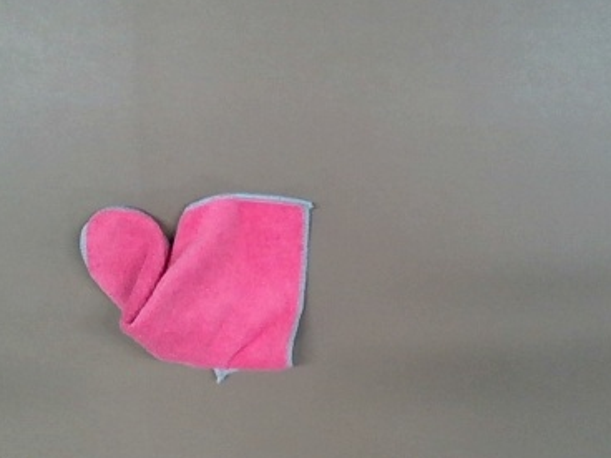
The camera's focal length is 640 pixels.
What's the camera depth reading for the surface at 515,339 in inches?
Roughly 22.6 inches.
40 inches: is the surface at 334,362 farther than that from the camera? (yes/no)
No.
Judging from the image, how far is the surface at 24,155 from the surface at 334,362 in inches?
Around 12.6 inches.
